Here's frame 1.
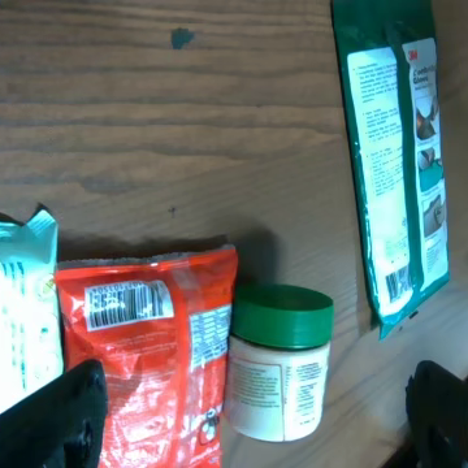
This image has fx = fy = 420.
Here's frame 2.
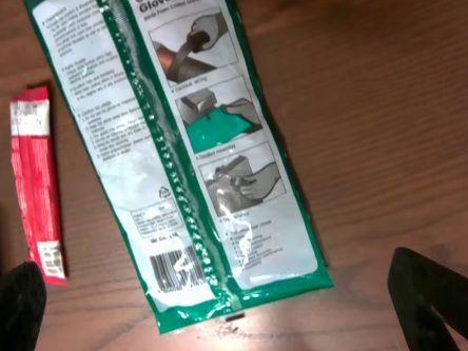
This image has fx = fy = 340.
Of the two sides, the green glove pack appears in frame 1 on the right.
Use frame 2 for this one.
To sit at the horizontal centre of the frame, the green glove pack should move right.
